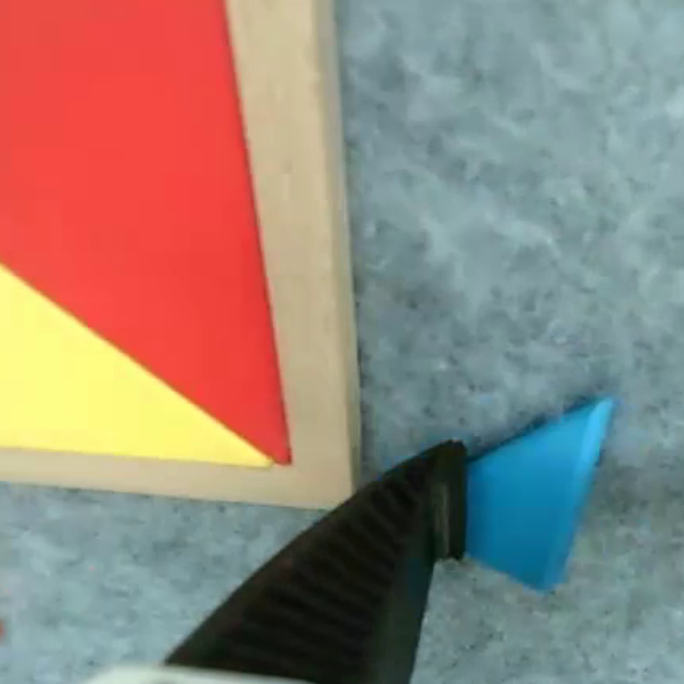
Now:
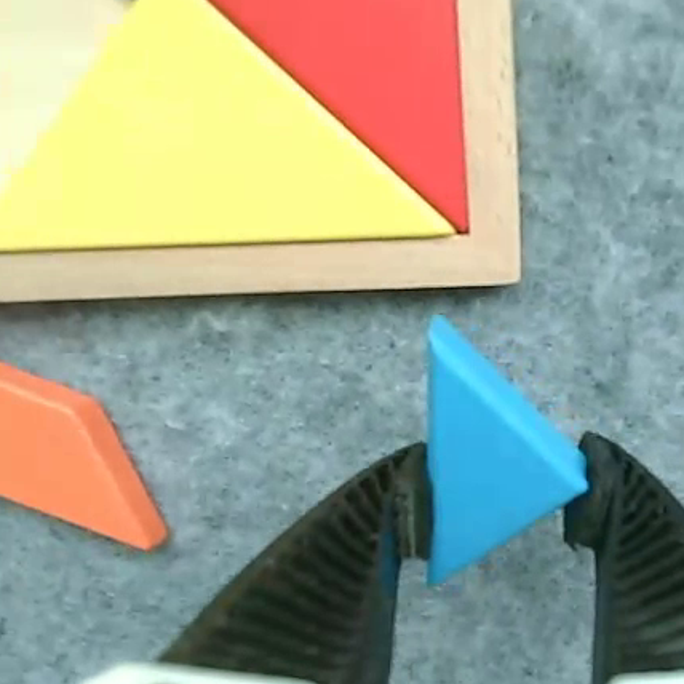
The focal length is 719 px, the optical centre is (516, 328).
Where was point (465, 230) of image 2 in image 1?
[287, 461]
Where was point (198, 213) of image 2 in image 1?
out of view
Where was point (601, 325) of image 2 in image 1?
hidden
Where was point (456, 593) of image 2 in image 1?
hidden
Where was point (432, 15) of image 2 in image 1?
[227, 251]
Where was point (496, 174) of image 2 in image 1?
[322, 415]
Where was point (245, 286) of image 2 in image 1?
[33, 477]
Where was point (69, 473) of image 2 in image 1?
out of view
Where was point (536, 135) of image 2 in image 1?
[380, 349]
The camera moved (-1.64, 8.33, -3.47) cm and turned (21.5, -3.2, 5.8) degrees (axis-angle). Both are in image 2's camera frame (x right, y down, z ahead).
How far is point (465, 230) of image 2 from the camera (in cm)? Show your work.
Match in image 1: (287, 461)
Lens distortion: small
With the camera's turn undone = (287, 461) rotated by (-21.5, 3.2, -5.8) degrees = (329, 797)
Parallax in y = 797 − 230 = 567 px
Pixels from centre = 797 − 328 = 469 px
Depth = (focal length × move down − pixels from centre × move ahead) ÷ parallax = (719 × 8.33 − 469 × (-3.47)) ÷ 567 = (5989.27 − (-1627.43)) ÷ 567 = 7616.7 ÷ 567 = 13.4 cm
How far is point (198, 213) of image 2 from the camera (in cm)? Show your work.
Match in image 1: out of view, so can't triangulate
Estimated depth ≈ 13.6 cm
